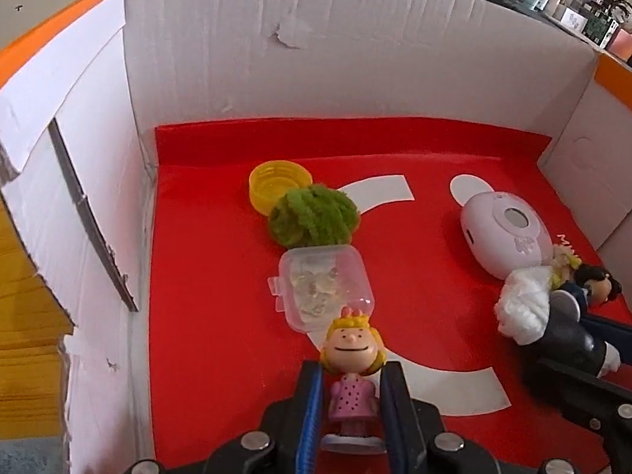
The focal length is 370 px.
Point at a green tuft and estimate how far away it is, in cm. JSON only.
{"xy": [308, 217], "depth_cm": 14.5}
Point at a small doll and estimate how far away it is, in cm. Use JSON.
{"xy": [351, 351], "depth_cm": 11.8}
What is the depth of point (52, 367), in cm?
11.3
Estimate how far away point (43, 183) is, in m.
0.06
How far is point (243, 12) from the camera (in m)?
0.12
